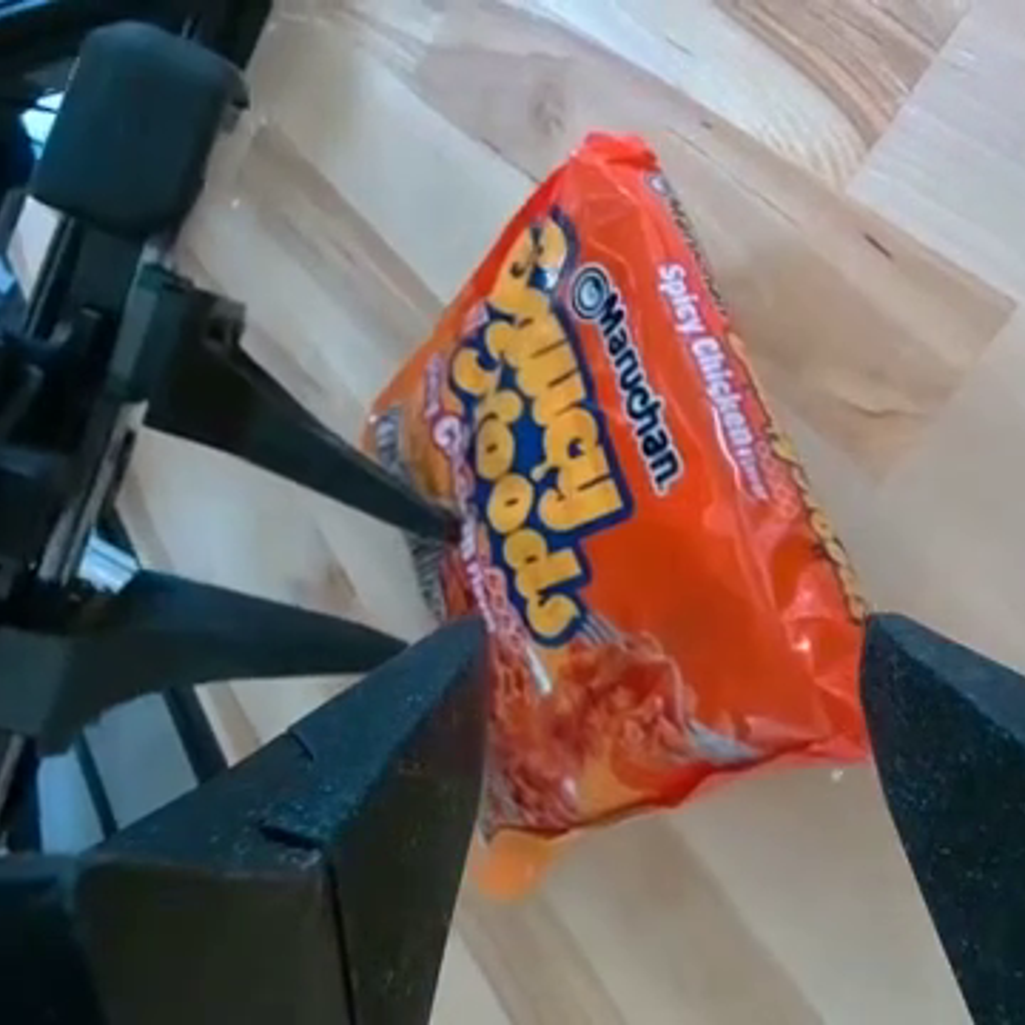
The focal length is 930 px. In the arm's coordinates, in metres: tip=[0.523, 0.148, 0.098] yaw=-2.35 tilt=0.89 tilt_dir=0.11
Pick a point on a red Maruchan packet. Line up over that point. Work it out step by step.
Red Maruchan packet: at (650, 568)
Where the gripper would land: (997, 659)
Error right in the image ≈ -0.047 m
Error up in the image ≈ 0.017 m
Image right, in the arm's axes = (cos(yaw), sin(yaw)) = (cos(-2.35), sin(-2.35)) = (-0.703, -0.711)
Image up, in the arm's axes = (-sin(yaw), cos(yaw)) = (0.711, -0.703)
Move = error right × image right + error up × image up = -0.047 × (-0.703, -0.711) + 0.017 × (0.711, -0.703) = (0.045, 0.021) m
New position = tip + move = (0.523, 0.148) + (0.045, 0.021) = (0.568, 0.169) m
Distance to move = √(0.045² + 0.021²) = 0.050 m
Lined up to begin with (within 0.02 m)? 0.050 ≥ 0.02, so no
